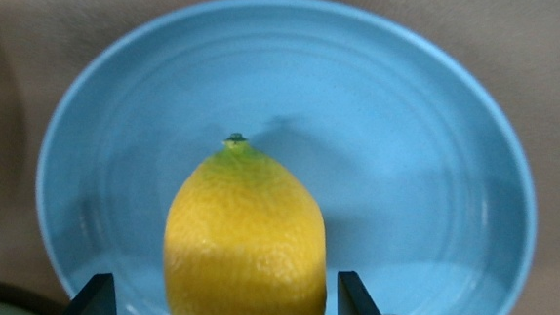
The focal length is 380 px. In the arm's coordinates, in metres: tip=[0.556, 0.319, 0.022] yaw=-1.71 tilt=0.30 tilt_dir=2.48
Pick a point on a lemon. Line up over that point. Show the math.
Lemon: at (245, 256)
Going straight down, the gripper lands at: (227, 277)
Gap right in the image ≈ 0.013 m
Gap up in the image ≈ 0.036 m
Image right, in the arm's axes = (cos(yaw), sin(yaw)) = (cos(-1.71), sin(-1.71)) = (-0.139, -0.990)
Image up, in the arm's axes = (-sin(yaw), cos(yaw)) = (0.990, -0.139)
Move = gap right * image right + gap up * image up = 0.013 * (-0.139, -0.990) + 0.036 * (0.990, -0.139) = (0.034, -0.018) m
Goal = tip + move = (0.556, 0.319) + (0.034, -0.018) = (0.590, 0.301) m
Distance to move = sqrt(0.034^2 + (-0.018)^2) = 0.038 m
Lined up before the move (within 0.02 m)? 0.038 >= 0.02, so no
